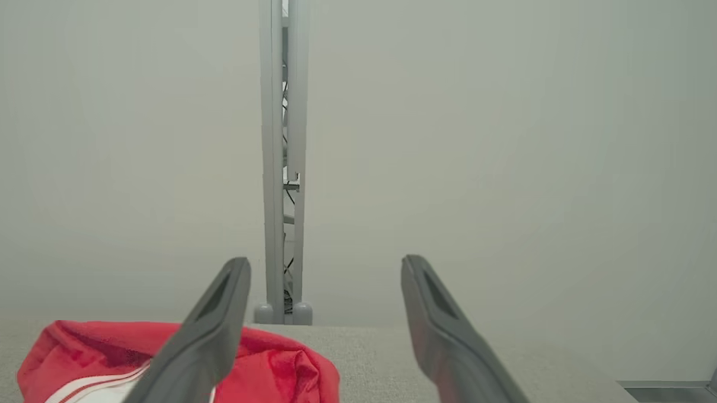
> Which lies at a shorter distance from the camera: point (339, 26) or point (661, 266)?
point (339, 26)
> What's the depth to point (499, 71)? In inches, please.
approx. 25.7 inches
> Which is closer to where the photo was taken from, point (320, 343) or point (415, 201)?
point (320, 343)
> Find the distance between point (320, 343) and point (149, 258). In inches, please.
approx. 17.1 inches
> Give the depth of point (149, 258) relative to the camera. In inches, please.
approx. 25.9 inches
